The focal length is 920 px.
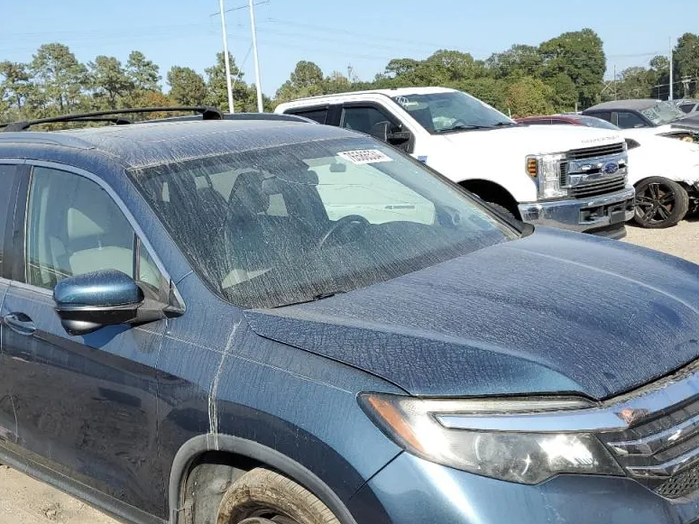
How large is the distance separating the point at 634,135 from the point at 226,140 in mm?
10541

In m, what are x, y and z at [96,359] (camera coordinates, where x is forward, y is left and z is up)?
(3.45, 0.97, -0.37)

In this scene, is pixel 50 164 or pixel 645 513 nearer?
pixel 645 513

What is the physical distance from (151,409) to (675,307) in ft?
6.05

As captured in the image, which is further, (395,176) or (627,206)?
(627,206)

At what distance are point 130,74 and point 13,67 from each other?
8.44m

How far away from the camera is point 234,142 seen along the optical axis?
404 cm

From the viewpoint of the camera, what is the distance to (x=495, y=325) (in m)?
2.92

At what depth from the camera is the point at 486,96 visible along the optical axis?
64.2m

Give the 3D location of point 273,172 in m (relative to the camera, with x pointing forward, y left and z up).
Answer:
(3.91, 0.32, 0.38)

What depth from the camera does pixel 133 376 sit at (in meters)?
3.30

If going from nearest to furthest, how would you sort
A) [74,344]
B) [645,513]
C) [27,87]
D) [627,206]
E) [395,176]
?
[645,513] < [74,344] < [395,176] < [627,206] < [27,87]

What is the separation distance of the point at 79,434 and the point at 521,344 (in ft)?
6.14

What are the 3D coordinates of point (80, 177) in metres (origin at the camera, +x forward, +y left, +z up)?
(3.75, 1.11, 0.35)

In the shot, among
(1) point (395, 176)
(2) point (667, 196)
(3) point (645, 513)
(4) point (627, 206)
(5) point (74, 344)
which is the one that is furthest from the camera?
(2) point (667, 196)

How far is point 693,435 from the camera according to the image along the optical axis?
2.79 m

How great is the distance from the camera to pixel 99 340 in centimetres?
344

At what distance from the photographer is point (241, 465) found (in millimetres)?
3062

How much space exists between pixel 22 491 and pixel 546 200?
6.45 meters

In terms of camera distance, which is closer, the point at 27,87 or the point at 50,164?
the point at 50,164

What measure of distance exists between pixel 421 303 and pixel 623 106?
788 inches

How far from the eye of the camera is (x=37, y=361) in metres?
3.76

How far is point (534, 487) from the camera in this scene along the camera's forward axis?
2.53m
